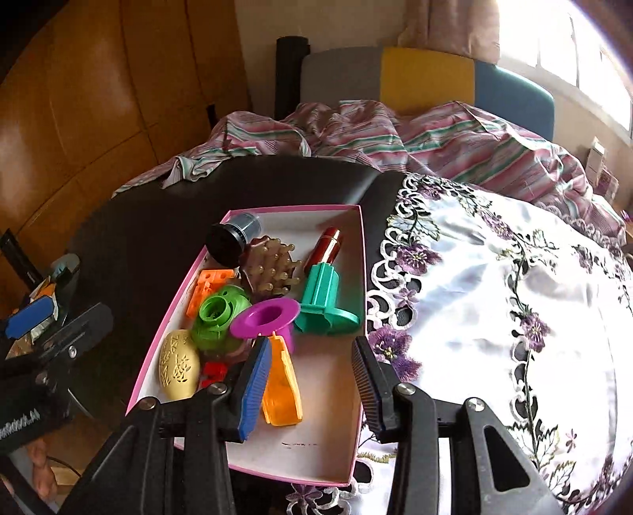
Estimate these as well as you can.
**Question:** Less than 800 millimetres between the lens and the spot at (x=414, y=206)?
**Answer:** Yep

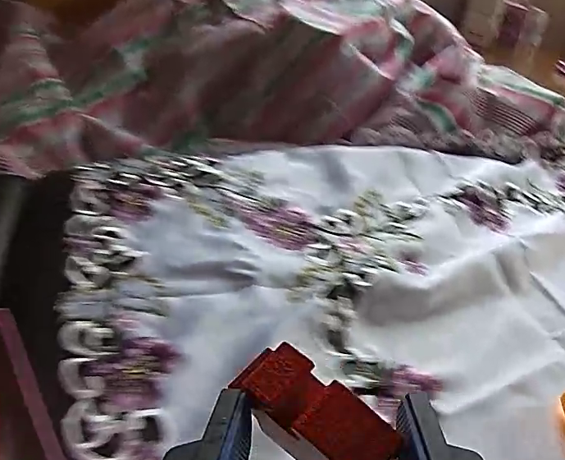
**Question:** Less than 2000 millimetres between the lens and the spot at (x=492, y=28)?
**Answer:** Yep

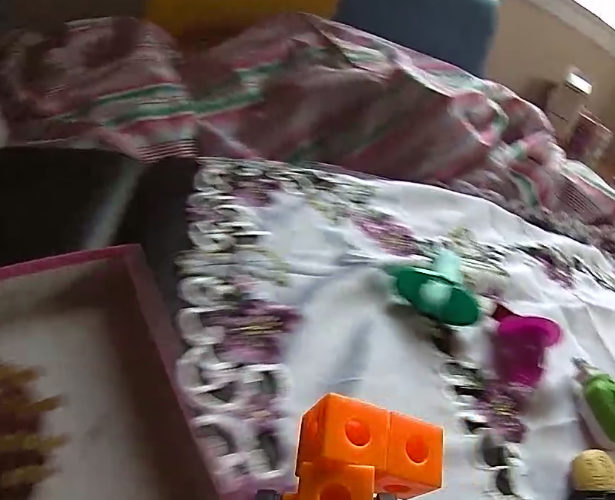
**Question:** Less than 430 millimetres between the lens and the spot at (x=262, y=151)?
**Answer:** Nope

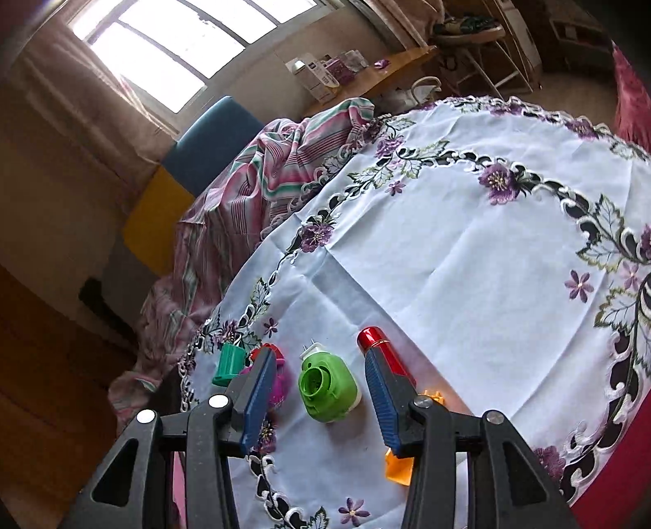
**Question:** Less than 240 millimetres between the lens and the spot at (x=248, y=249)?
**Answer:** Nope

